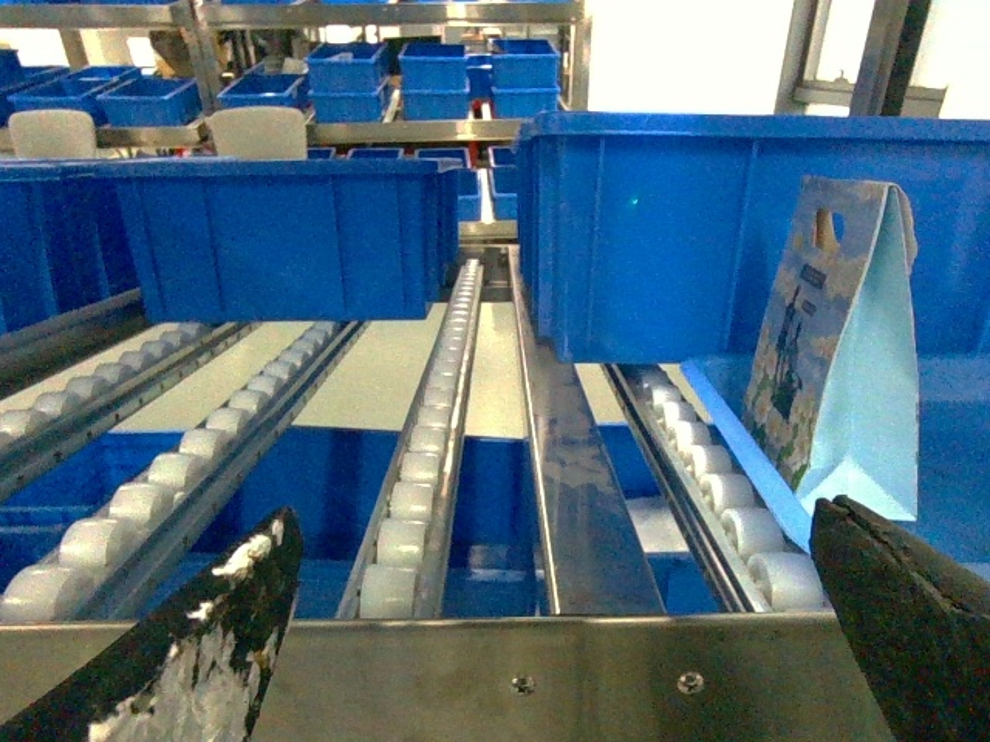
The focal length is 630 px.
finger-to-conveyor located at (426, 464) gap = 0.275 m
